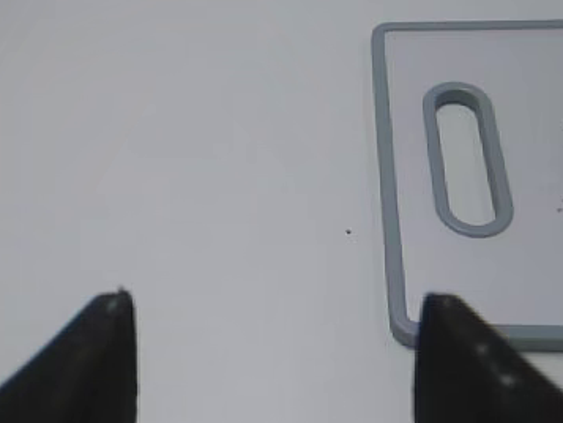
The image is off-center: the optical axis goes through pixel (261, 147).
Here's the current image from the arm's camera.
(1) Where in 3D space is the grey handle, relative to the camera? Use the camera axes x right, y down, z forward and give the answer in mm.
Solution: (122, -32, 469)
